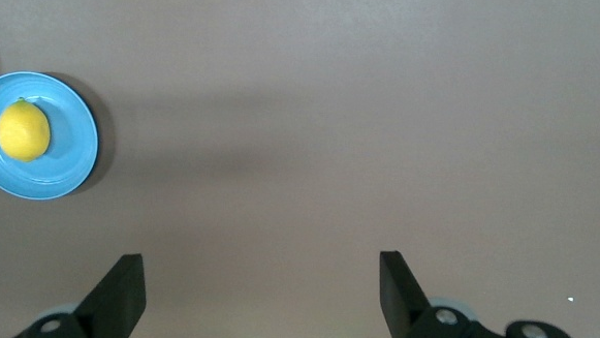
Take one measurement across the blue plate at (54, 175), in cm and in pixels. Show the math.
Physical span ~ 19.7 cm
Edges: (32, 72), (32, 198)
Span in pixels = 198 - 72 = 126 px
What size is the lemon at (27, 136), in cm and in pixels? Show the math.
Physical span ~ 7.7 cm
Edges: (3, 112), (43, 152)
Span in pixels = sqrt((43 - 3)**2 + (152 - 112)**2) = 57 px
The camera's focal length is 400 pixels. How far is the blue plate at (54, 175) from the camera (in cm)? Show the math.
Distance = focal length * physical span / span in pixels = 400 * 19.7 / 126 = 62.5 cm
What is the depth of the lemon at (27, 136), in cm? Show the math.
Distance = focal length * physical span / span in pixels = 400 * 7.7 / 57 = 54.0 cm
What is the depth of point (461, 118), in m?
0.606
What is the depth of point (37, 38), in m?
0.596
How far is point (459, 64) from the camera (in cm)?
59.2
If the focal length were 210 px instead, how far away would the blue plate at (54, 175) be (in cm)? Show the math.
Distance = focal length * physical span / span in pixels = 210 * 19.7 / 126 = 32.8 cm
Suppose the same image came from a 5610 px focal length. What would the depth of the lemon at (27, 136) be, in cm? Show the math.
Distance = focal length * physical span / span in pixels = 5610 * 7.7 / 57 = 757.8 cm
